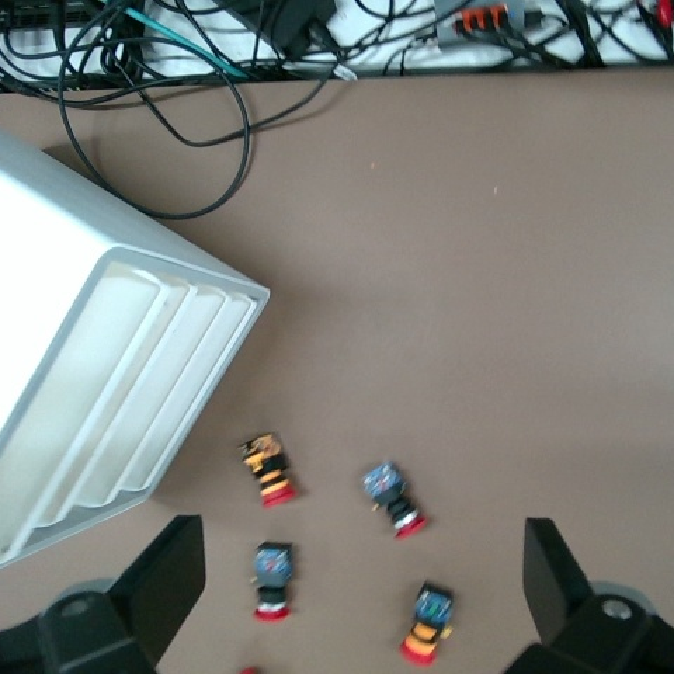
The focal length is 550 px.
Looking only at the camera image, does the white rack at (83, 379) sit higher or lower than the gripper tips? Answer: In the camera image, the white rack at (83, 379) appears higher than the gripper tips.
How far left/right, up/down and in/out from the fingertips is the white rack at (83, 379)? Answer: Roughly 8.8 inches left, 0.6 inches up and 9.4 inches forward.
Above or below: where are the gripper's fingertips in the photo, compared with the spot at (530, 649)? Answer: In the photo, the gripper's fingertips are above the spot at (530, 649).
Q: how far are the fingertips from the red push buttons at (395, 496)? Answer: About 16.5 inches straight-line.
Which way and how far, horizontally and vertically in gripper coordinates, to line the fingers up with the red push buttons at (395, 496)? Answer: The in-plane displacement from the gripper axis to the red push buttons at (395, 496) amounts to 0.3 inches right and 5.3 inches down.
